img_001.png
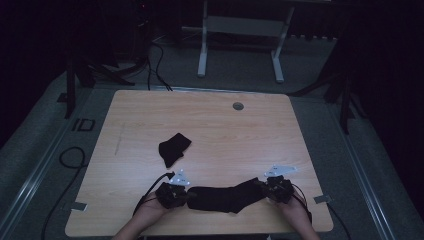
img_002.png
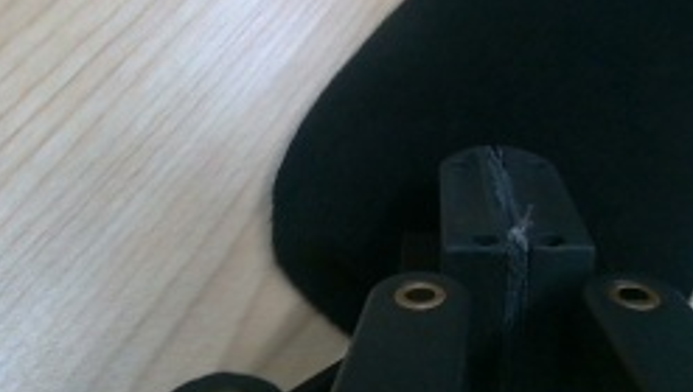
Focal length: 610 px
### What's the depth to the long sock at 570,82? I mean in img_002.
131 mm

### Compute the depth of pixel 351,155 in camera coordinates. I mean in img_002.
117 mm

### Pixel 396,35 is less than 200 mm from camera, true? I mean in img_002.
yes

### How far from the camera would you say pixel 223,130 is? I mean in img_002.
123 mm

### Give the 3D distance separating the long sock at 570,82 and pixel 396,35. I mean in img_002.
41 mm

